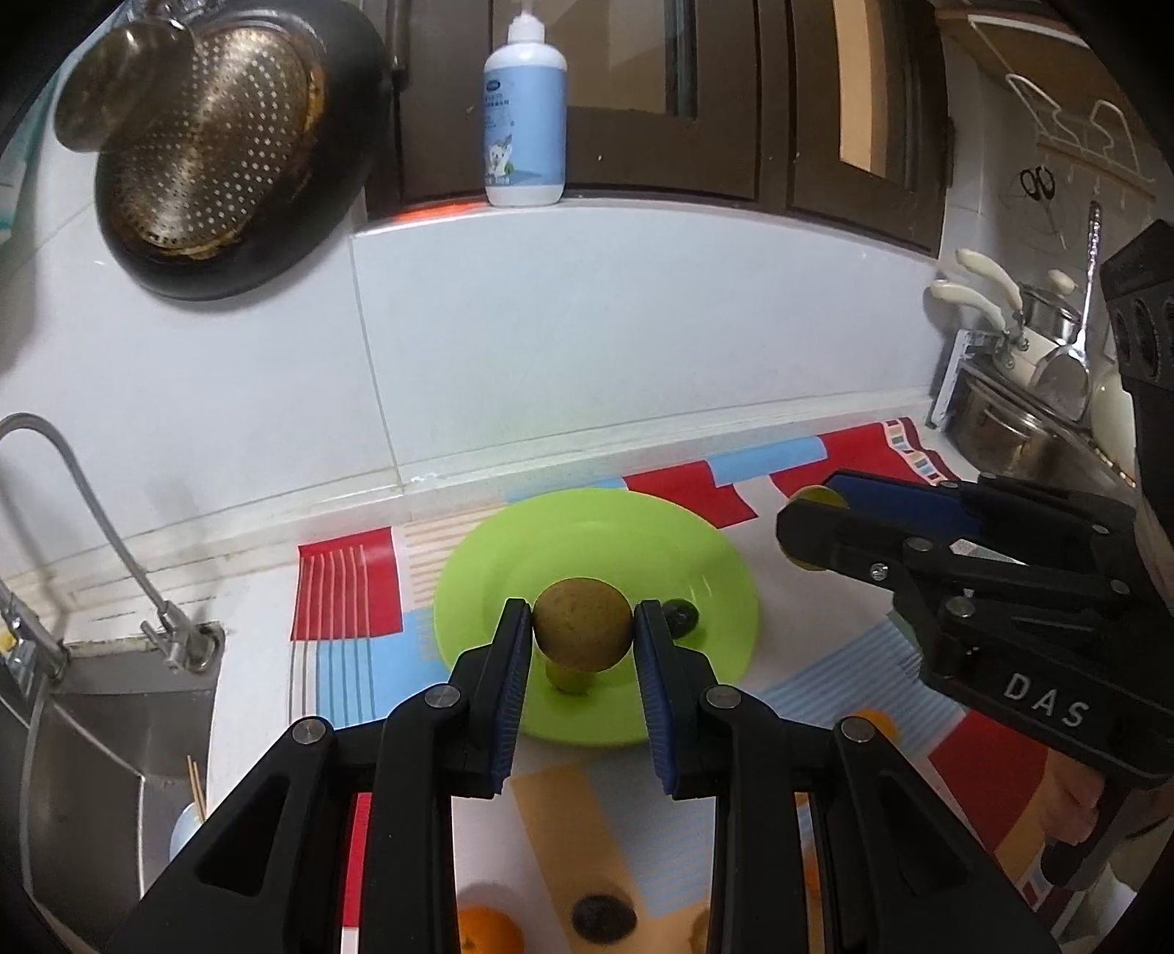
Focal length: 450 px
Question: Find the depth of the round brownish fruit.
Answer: 11 centimetres

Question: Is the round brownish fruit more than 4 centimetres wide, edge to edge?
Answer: no

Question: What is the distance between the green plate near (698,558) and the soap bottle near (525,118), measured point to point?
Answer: 34 centimetres

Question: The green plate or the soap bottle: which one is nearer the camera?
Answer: the soap bottle

